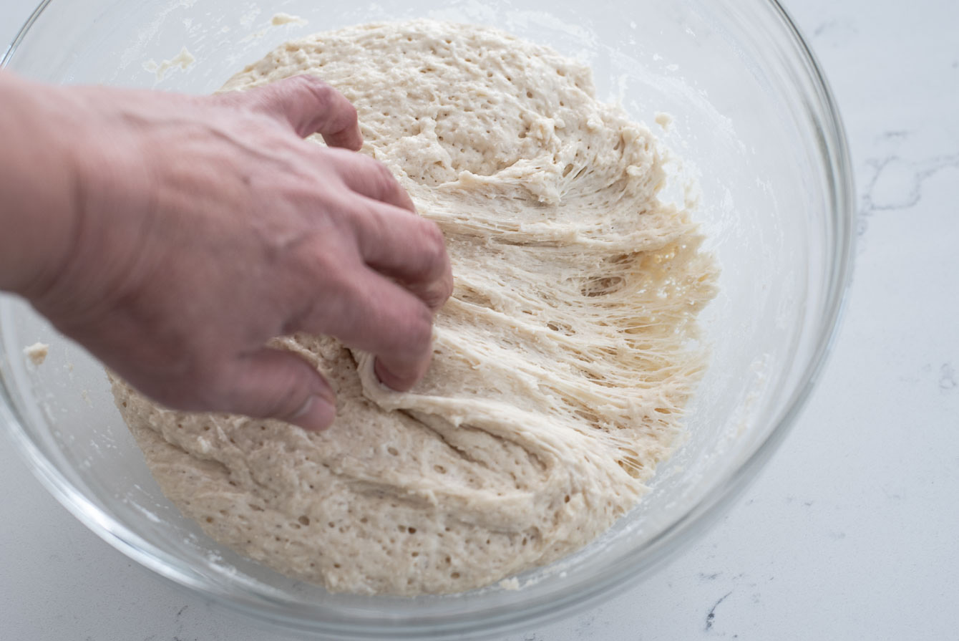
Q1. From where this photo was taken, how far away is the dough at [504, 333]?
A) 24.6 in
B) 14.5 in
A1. B

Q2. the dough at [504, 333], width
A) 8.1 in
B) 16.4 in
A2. A

